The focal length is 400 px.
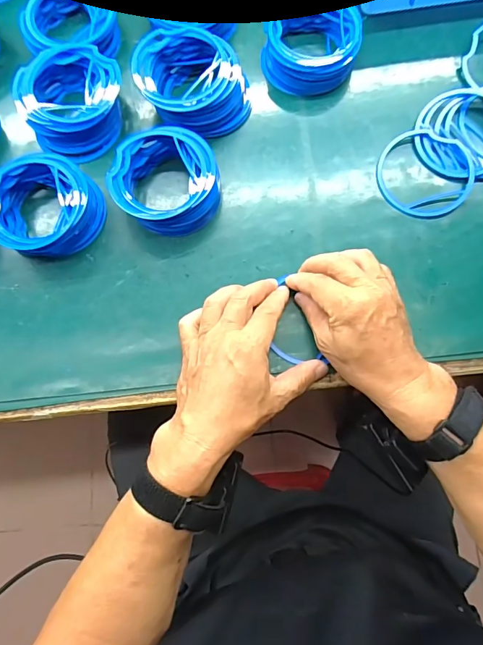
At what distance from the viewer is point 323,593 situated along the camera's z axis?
12.05 inches

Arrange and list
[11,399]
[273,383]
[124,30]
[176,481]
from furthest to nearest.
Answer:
1. [124,30]
2. [11,399]
3. [273,383]
4. [176,481]

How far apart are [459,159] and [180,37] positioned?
1.025 feet

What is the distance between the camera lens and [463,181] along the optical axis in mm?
406

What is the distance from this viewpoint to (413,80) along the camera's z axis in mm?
436

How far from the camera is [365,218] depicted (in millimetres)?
404

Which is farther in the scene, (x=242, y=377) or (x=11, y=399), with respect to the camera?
(x=11, y=399)

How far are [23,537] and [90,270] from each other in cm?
104.4

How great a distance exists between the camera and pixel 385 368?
0.314 meters

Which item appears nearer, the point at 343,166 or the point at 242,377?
the point at 242,377

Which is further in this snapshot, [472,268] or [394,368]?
[472,268]

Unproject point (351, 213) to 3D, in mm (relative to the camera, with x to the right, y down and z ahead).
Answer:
(112, -110, 405)

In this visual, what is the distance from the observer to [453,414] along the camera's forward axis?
1.000ft

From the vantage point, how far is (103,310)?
1.273ft

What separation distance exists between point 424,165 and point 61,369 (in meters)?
0.415

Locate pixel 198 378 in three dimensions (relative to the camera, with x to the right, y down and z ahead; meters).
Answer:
(-0.036, 0.047, 0.329)

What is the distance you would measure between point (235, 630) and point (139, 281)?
296mm

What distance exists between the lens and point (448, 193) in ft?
1.331

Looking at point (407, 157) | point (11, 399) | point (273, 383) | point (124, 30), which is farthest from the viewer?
point (124, 30)

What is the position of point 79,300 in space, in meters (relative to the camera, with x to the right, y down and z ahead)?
(-0.159, -0.022, 0.392)

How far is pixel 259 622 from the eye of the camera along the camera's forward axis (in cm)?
28.3

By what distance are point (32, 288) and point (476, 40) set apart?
53.1 centimetres

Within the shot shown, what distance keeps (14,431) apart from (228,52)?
3.370 feet
